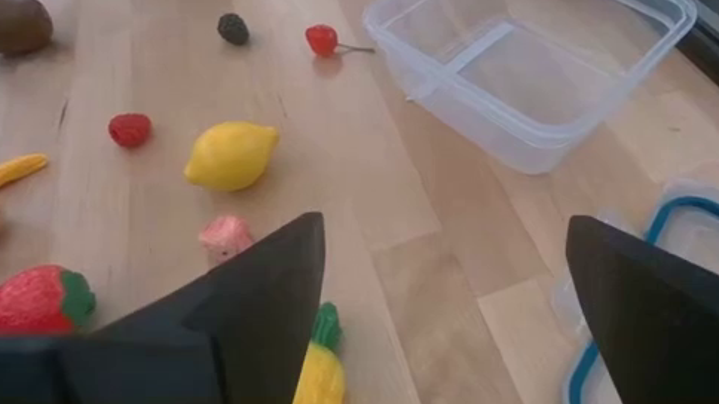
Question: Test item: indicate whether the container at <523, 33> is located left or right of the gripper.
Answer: Right.

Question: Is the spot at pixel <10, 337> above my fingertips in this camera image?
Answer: No.

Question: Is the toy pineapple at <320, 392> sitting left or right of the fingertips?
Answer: Left.

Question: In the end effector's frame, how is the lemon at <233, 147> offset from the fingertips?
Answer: Left by 4.6 inches, down by 1.6 inches and forward by 7.3 inches.

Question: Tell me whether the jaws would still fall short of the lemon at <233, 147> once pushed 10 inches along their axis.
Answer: No.

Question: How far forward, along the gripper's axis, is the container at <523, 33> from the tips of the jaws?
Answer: 12.9 inches.

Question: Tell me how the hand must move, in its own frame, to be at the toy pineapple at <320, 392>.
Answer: Left by 1.9 inches, down by 4.4 inches and forward by 2.6 inches.

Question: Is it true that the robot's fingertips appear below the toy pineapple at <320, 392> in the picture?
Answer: No.

